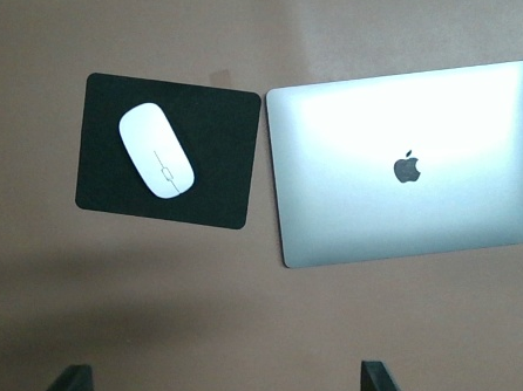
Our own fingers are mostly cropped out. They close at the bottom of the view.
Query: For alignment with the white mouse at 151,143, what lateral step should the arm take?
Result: Left: 4.3 in.
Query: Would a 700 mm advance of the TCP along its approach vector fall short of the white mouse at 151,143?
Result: Nope.
